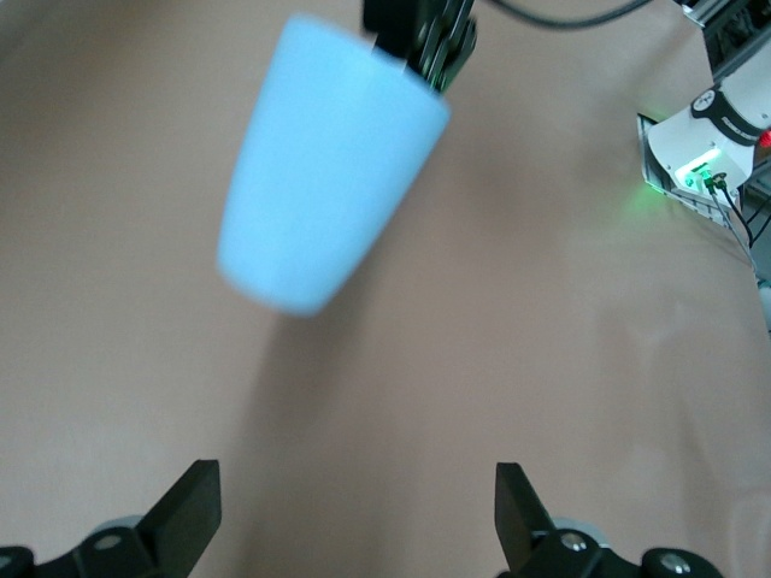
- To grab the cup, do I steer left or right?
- left
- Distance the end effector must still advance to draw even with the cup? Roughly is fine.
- 7cm
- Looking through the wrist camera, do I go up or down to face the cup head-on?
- up
